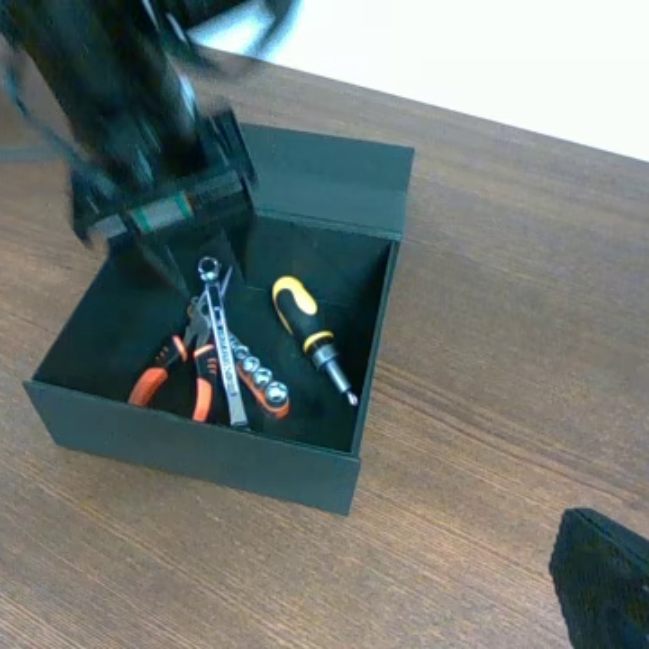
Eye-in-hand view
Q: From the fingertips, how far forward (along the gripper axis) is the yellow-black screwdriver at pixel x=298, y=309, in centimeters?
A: I'd say 34.0 cm.
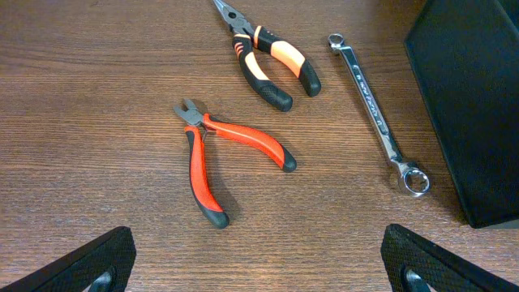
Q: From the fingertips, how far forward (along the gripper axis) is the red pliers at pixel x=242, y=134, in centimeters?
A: I'd say 11.3 cm.
